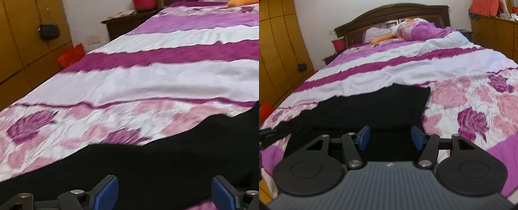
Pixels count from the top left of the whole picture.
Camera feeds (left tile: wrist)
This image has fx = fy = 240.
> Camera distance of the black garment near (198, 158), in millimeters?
228 millimeters.
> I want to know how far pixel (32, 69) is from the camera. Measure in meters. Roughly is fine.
2.10 meters.
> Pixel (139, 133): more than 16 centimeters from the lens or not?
Yep.
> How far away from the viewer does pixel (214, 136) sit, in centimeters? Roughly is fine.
27 centimeters.
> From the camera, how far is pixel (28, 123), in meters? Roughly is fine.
0.47 meters.
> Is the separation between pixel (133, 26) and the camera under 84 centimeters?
Nope.
